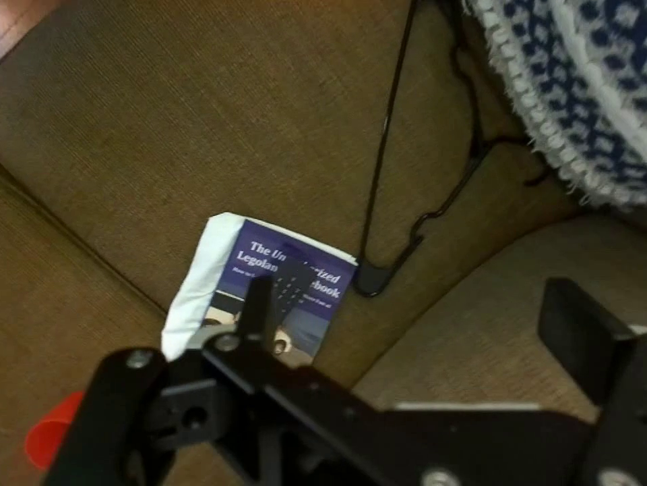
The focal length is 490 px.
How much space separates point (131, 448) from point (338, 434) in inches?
1.39

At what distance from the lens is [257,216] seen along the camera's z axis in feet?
2.047

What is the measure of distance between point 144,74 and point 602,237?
1.881 feet

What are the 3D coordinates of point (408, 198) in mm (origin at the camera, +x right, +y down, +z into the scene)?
(109, -57, 637)

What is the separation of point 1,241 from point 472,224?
1.968ft

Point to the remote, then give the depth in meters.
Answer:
(294, 283), 0.626 meters

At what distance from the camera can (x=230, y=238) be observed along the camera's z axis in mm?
608

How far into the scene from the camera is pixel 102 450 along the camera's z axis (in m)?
0.082

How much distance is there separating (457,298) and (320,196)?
220 mm

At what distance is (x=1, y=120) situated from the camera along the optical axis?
58.5 centimetres

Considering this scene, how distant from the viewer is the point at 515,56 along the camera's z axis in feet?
1.733

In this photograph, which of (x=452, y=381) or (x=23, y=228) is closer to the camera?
(x=452, y=381)

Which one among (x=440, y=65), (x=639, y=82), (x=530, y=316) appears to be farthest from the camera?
(x=440, y=65)

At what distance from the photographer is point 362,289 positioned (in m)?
0.652

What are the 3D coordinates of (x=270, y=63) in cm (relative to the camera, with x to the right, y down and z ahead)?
(-6.2, -21.0, 57.7)

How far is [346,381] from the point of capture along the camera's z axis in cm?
70.1

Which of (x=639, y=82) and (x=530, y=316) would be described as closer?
(x=639, y=82)

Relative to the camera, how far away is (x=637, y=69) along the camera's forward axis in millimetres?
367
